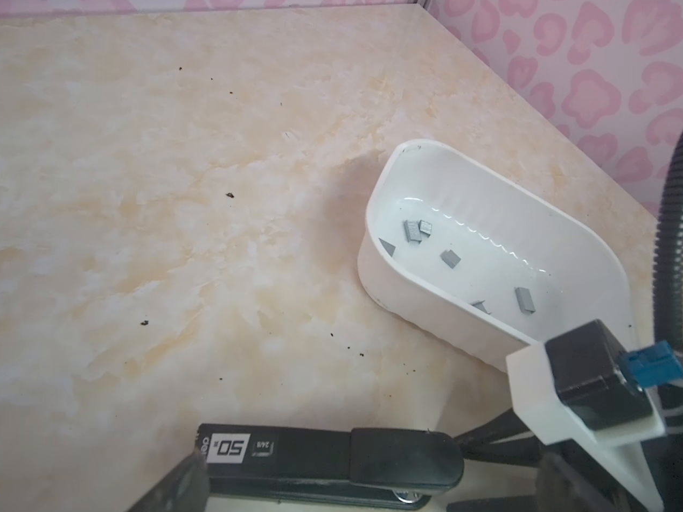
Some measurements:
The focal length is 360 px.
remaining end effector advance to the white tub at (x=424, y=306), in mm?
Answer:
176 millimetres.
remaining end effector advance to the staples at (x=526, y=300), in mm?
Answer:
253 millimetres.
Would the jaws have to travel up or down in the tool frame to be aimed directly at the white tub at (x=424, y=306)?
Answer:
Down.
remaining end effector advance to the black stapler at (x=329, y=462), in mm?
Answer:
65 millimetres.
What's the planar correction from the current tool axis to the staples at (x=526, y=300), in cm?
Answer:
Right 16.5 centimetres, down 10.5 centimetres.
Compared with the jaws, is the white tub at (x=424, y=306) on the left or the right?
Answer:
Right.
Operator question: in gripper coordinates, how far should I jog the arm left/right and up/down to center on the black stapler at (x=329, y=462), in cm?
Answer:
Left 1.9 centimetres, down 8.1 centimetres.
